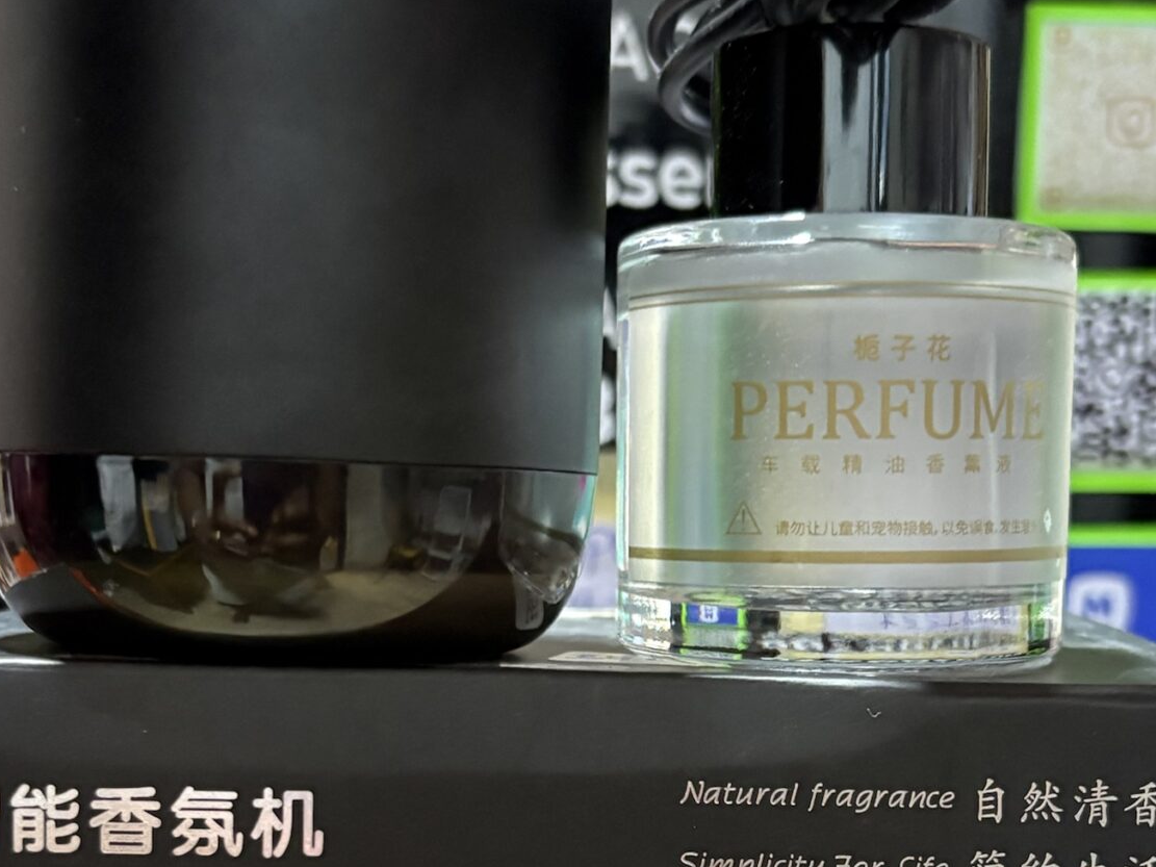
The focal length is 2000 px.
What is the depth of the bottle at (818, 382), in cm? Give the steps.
Opposite edges: (838, 29), (838, 664)
True span ≈ 6.6 cm
Span in pixels = 664 - 29 = 635 px
Distance = focal length · true span / span in pixels = 2000 · 6.6 / 635 = 20.8 cm
